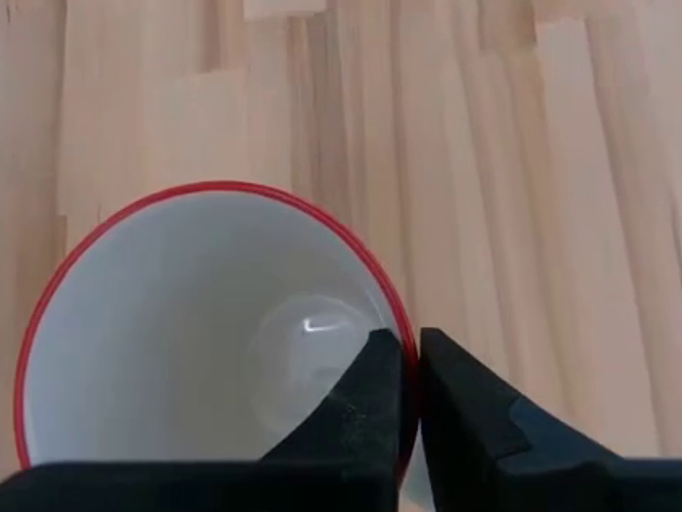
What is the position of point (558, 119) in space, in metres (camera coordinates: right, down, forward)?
(0.100, -0.063, 0.239)

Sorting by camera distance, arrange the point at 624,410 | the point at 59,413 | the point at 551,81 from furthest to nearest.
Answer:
the point at 551,81 > the point at 624,410 > the point at 59,413

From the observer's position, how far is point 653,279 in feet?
0.722

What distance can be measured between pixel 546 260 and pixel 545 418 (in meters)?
0.173

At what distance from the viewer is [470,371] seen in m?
0.083

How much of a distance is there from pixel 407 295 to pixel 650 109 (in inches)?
5.50

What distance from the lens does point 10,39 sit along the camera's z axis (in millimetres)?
283

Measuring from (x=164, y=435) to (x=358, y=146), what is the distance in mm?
159

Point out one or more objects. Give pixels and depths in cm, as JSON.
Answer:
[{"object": "mug", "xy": [204, 337], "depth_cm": 14.2}]

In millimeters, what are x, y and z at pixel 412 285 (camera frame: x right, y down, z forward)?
(32, 13, 233)

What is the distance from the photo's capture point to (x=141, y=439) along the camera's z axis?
127mm

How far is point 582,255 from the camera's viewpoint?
22.6cm

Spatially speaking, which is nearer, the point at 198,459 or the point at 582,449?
the point at 582,449

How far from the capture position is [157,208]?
0.375ft

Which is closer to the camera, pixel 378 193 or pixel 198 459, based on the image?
pixel 198 459

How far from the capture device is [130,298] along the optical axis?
12.5cm

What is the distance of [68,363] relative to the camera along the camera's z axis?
11.7cm

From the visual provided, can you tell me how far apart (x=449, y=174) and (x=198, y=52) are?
0.139 meters
